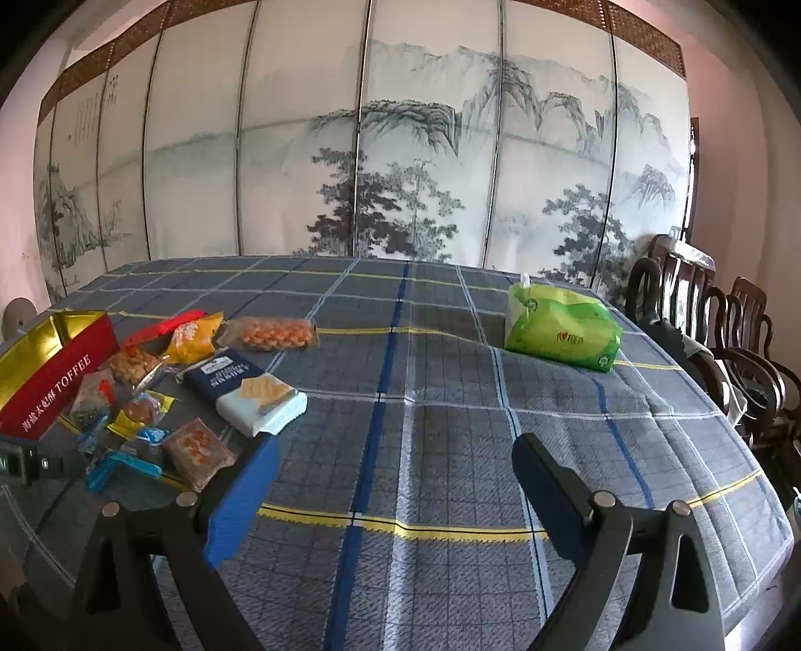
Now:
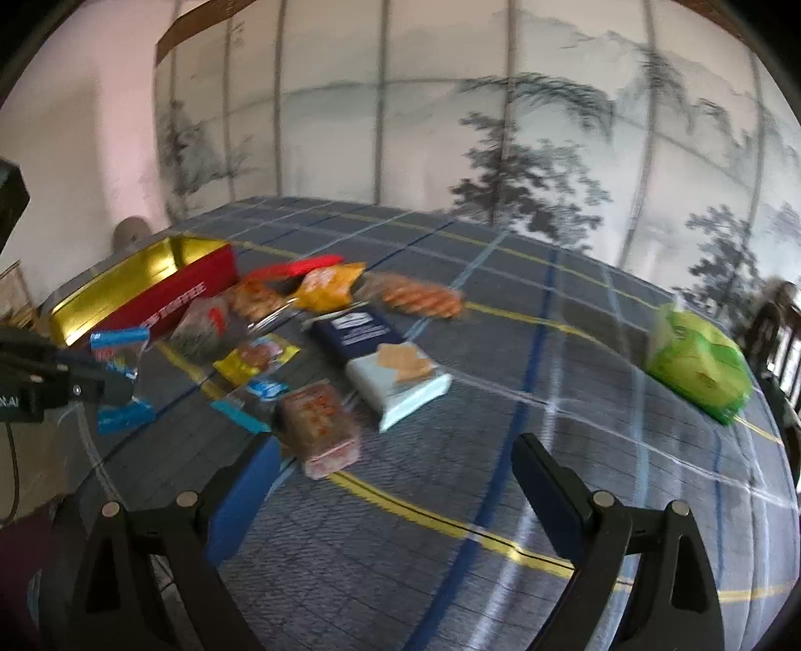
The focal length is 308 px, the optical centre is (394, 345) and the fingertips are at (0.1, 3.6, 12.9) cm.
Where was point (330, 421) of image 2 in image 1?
[208, 451]
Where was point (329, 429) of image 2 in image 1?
[208, 457]
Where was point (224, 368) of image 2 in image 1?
[117, 428]
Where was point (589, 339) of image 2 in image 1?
[441, 334]
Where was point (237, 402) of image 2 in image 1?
[131, 451]
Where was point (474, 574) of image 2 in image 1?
[367, 555]
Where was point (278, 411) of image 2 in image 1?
[166, 452]
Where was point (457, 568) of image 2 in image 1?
[349, 553]
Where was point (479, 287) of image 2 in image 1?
[332, 314]
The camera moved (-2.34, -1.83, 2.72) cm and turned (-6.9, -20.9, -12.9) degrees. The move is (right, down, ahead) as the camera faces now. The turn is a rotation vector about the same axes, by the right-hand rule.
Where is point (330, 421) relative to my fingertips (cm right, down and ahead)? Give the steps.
Match in image 1: (208, 451)
Lens distortion: too large to triangulate
Estimated depth ≈ 15.7 cm
Right of the camera ≈ -3.4 cm
Down from the camera ≈ 4.0 cm
Offset = (right, down, depth) - fingertips = (-3.4, 4.0, 15.7) - (0.1, 3.6, 12.9) = (-3.5, 0.4, 2.8) cm
Between the fingers? no
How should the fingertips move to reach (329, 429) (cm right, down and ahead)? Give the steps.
Match in image 1: (208, 457)
Lens distortion: too large to triangulate
Estimated depth ≈ 15.3 cm
Right of the camera ≈ -3.4 cm
Down from the camera ≈ 4.3 cm
Offset = (right, down, depth) - fingertips = (-3.4, 4.3, 15.3) - (0.1, 3.6, 12.9) = (-3.5, 0.7, 2.4) cm
Between the fingers? no
